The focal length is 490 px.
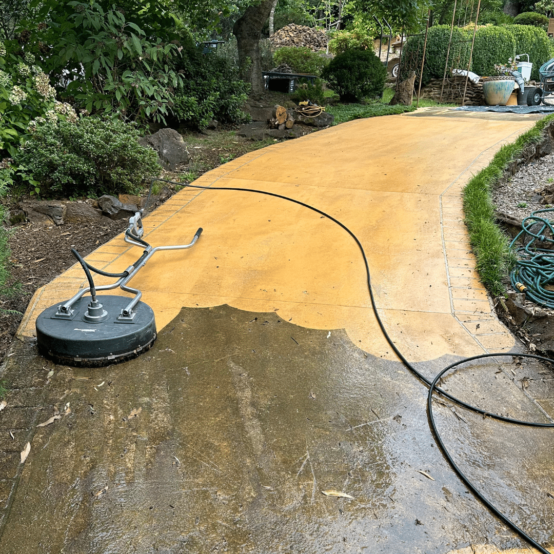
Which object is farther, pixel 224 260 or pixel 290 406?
pixel 224 260

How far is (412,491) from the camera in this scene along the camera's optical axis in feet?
6.52

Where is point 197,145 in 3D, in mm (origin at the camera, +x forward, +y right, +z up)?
(7297, -1170, 1942)

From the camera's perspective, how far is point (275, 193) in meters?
5.24

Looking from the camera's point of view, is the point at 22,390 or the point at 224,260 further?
the point at 224,260

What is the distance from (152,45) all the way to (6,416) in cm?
522

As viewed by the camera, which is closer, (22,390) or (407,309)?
(22,390)

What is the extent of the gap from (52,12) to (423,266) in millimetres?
5285

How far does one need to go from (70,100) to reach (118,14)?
4.93 ft

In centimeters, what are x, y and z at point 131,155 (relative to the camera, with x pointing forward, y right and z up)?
(496, -147, 122)

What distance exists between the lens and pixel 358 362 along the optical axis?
2783 millimetres

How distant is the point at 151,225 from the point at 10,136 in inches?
67.3

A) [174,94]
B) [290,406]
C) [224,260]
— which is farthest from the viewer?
[174,94]

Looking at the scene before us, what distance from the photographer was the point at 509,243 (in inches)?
165

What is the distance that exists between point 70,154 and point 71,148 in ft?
0.51

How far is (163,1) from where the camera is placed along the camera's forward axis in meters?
7.43

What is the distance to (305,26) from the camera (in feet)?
66.4

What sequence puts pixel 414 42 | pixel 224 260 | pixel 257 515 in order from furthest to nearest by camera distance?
1. pixel 414 42
2. pixel 224 260
3. pixel 257 515

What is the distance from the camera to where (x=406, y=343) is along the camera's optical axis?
2959 mm

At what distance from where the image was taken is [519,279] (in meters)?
3.59

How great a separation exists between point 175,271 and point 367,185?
2.71 m

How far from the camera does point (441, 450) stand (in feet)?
7.18

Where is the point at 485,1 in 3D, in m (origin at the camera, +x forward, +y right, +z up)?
(18.53, 7.82, 10.31)
